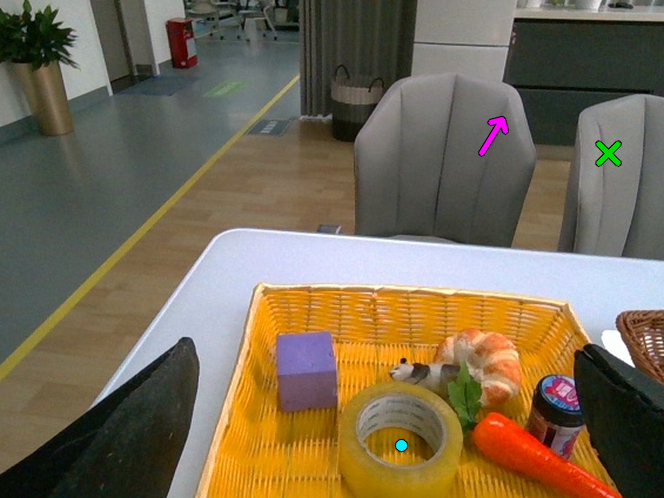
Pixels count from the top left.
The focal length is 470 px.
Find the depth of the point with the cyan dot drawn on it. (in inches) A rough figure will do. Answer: 18
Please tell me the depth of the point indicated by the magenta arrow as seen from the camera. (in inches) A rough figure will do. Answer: 41
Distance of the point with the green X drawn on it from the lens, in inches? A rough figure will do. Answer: 39
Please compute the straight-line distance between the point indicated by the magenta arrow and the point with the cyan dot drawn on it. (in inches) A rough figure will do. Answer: 32
